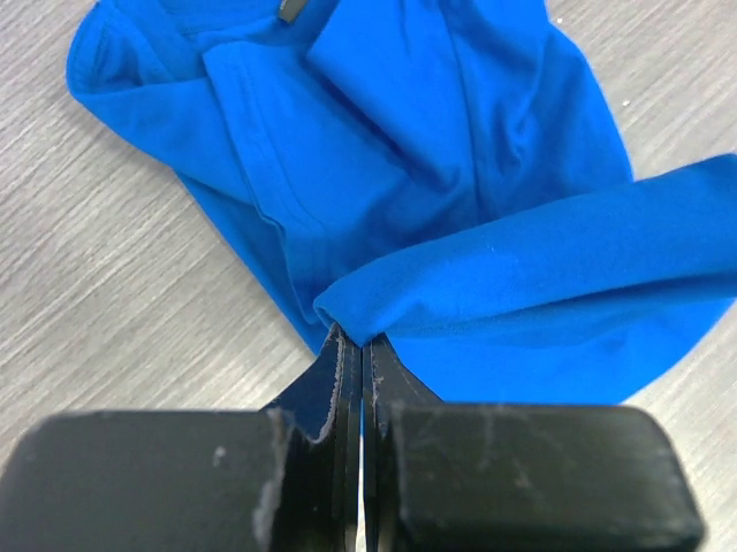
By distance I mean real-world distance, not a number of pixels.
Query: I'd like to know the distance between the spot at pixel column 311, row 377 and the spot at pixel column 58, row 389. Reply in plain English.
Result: The actual distance between the spot at pixel column 311, row 377 and the spot at pixel column 58, row 389 is close to 7.9 inches.
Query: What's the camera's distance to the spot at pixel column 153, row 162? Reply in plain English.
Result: The spot at pixel column 153, row 162 has a depth from the camera of 8.9 inches.
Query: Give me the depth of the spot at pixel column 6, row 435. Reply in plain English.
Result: The distance from the camera to the spot at pixel column 6, row 435 comes out to 8.9 inches.
